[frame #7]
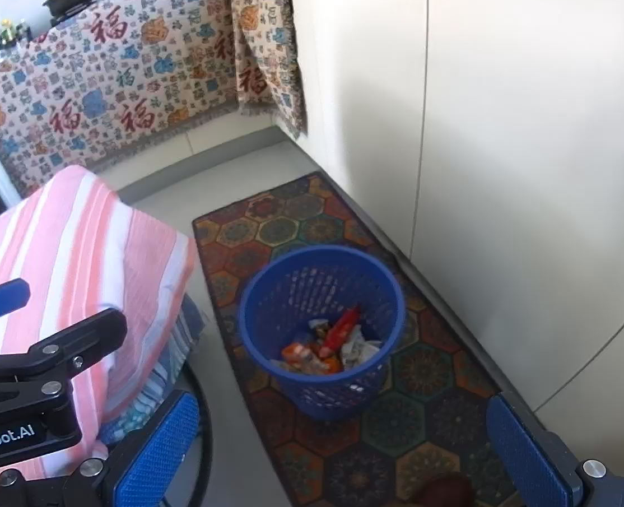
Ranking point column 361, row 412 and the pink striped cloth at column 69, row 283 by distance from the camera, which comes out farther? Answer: Point column 361, row 412 sits farther back.
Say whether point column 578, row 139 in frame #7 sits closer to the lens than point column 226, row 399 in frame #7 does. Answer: Yes.
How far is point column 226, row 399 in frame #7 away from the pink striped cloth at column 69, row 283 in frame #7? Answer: Looks like 0.454 meters.
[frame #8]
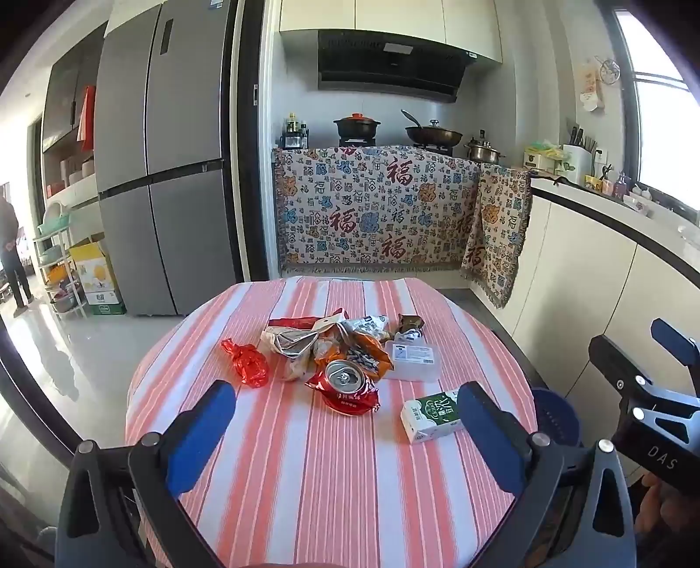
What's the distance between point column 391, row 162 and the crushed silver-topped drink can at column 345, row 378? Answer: Somewhere around 1.004 meters.
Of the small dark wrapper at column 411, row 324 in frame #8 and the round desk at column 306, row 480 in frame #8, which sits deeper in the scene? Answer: The small dark wrapper.
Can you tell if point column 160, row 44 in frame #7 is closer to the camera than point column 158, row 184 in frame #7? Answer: Yes.
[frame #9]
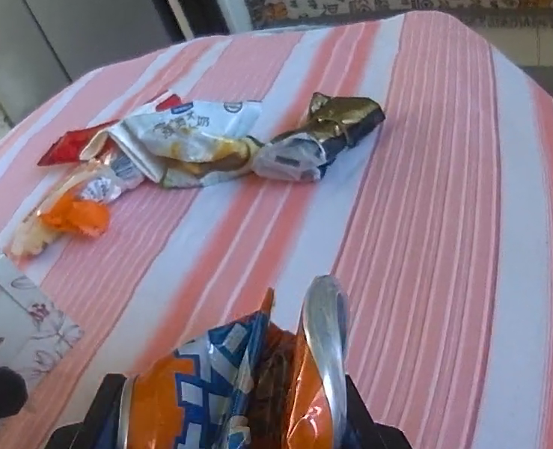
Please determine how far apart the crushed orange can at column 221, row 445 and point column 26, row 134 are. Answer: 0.497 meters
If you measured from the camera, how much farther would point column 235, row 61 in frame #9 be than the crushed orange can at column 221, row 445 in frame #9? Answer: Point column 235, row 61 in frame #9 is farther by 0.343 meters.
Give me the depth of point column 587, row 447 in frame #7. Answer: Looks like 0.361 meters.
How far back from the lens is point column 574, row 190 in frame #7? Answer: The camera is 0.298 meters from point column 574, row 190 in frame #7.
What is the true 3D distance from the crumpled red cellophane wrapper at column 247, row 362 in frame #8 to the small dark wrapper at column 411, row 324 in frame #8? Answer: Around 0.294 meters, point to point.
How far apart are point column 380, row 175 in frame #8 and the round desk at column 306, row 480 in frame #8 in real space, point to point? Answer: Estimated: 1.120 meters.
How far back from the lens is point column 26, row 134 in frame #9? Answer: Roughly 0.473 meters.
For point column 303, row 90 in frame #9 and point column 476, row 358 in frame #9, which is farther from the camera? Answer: It's point column 303, row 90 in frame #9.
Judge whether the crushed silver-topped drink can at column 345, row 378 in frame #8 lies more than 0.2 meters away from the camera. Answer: Yes.
